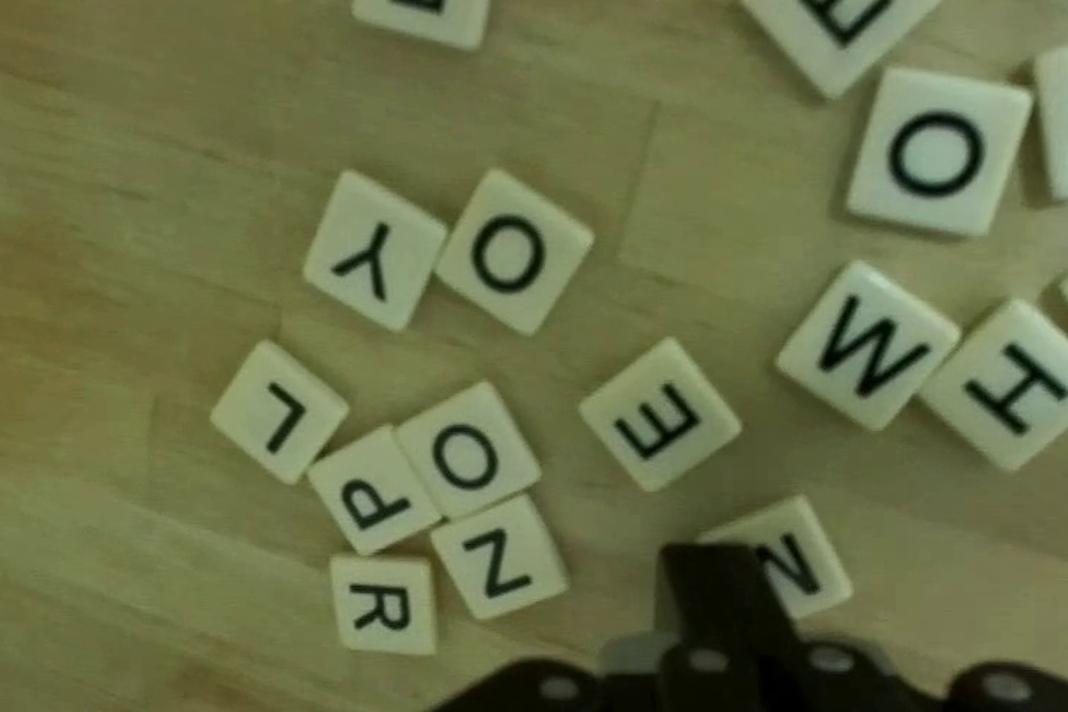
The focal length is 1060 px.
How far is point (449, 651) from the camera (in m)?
0.197
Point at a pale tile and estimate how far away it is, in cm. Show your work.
Position in the image: (871, 341)
Edges: (826, 401), (911, 292)
Size in the image = √((911 − 826)² + (401 − 292)²) = 138 px
Actual size ≈ 1.9 cm
Distance from the camera = focal length × actual size / size in the image = 1060 × 1.9 / 138 = 14.6 cm
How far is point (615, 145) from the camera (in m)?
0.153
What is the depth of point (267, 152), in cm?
16.7
